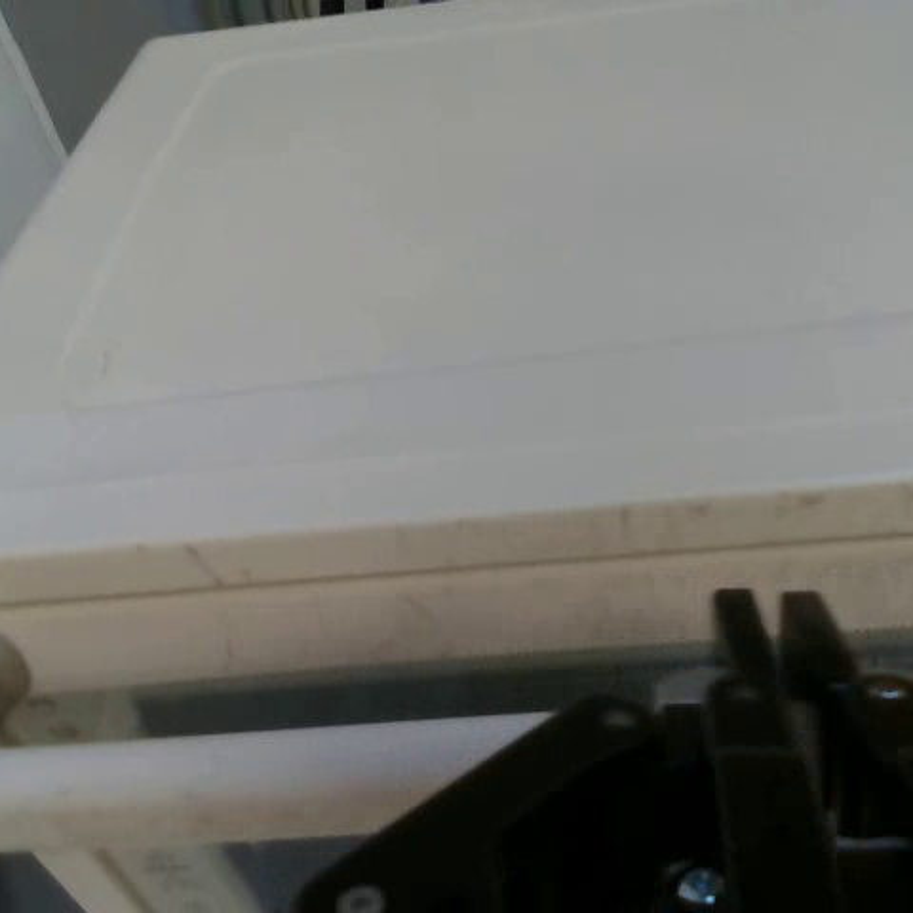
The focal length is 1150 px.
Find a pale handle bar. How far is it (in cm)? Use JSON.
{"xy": [240, 771], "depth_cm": 22.8}
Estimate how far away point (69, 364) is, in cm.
31.8
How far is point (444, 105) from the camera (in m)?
0.410
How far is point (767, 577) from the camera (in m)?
0.259
